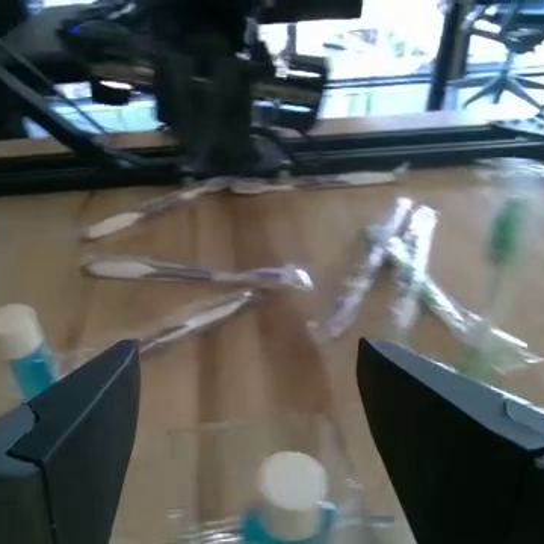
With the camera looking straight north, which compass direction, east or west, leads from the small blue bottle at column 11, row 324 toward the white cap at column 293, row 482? east
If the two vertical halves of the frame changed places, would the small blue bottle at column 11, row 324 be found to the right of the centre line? yes
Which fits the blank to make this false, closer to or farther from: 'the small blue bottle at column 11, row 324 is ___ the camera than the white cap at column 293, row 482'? closer to
